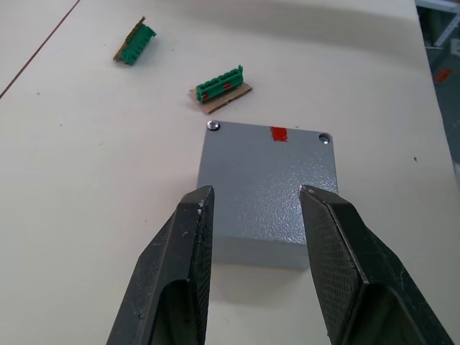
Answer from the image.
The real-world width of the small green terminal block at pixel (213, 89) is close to 1.4 cm.
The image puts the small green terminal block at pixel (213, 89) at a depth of 22.7 cm.
